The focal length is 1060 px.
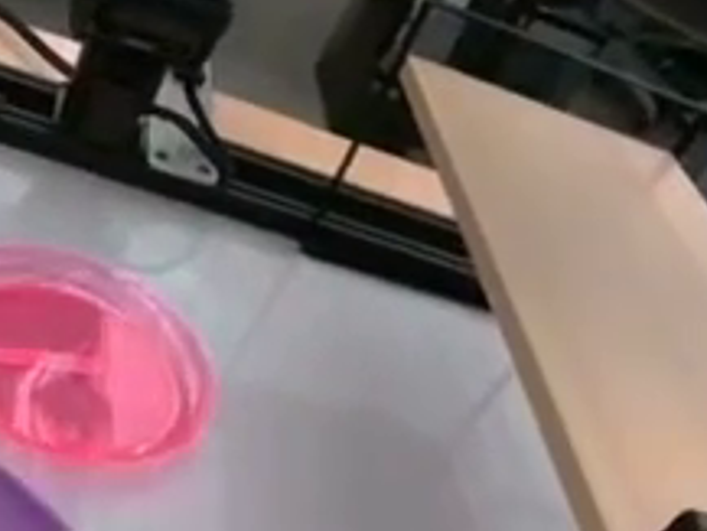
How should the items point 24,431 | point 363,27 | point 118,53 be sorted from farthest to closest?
point 363,27 > point 118,53 > point 24,431

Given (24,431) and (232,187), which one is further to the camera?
(232,187)

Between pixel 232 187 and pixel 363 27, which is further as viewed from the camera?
pixel 363 27

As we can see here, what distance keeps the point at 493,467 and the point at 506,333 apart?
18.2 cm

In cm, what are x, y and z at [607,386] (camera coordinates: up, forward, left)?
(-4.9, 44.3, -9.9)

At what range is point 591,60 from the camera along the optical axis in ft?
10.417

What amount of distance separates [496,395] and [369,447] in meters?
0.129

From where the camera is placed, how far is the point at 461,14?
2.831m

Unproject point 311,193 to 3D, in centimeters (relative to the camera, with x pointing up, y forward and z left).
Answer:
(4.8, 74.3, 3.1)

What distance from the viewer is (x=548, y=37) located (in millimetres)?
3146

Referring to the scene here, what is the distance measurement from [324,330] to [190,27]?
19.6 cm

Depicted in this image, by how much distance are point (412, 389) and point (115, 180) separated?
226mm

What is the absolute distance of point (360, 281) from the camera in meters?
0.715

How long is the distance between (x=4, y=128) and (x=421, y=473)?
0.325 metres

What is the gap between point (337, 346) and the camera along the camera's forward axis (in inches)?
25.19

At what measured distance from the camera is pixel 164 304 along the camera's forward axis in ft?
1.900

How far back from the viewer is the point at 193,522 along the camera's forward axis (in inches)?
18.59

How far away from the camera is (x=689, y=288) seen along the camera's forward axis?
560 millimetres

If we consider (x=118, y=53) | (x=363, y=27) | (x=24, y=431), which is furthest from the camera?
(x=363, y=27)

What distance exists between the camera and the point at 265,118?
33.10 inches

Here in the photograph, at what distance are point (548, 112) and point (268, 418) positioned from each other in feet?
0.868

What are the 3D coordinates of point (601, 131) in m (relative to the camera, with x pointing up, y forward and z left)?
(0.079, 0.699, -0.146)
